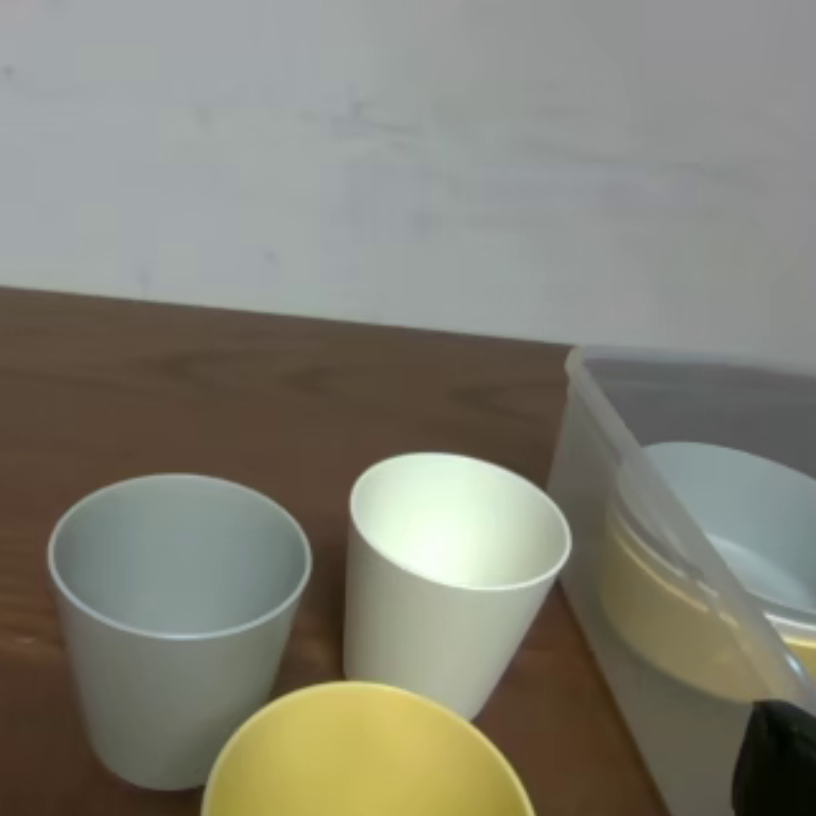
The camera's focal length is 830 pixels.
Q1. Suppose the image is mirrored top-to-bottom; is the white cup at pixel (176,547) then positioned higher in it than the yellow cup at pixel (367,814)?
A1. no

Q2. A box must be placed so both the white cup at pixel (176,547) and the yellow cup at pixel (367,814) are to its right in the image. Which one should it sit just beside, the white cup at pixel (176,547) or the yellow cup at pixel (367,814)?
A2. the white cup

Q3. Suppose the white cup at pixel (176,547) is centered in the frame; which way should the camera turn to center the yellow cup at pixel (367,814) instead, right or left?
A3. right

